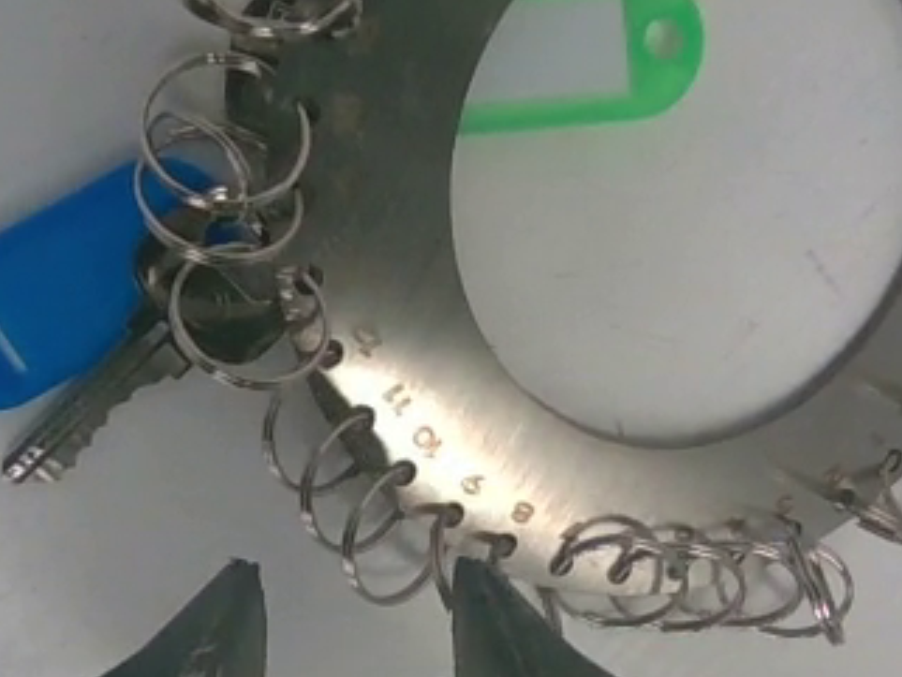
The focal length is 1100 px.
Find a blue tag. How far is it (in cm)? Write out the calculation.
Location: (40, 301)
Endpoints: (10, 227), (89, 370)
Apparent span = √((89 − 10)² + (370 − 227)²) = 163 px
Physical span ≈ 2.1 cm
Depth = focal length × physical span / apparent span = 1100 × 2.1 / 163 = 14.2 cm
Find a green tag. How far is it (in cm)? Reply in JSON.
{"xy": [588, 49], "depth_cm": 16.3}
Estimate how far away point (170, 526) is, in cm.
16.9
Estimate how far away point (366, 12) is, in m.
0.150
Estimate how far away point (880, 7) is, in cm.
17.3
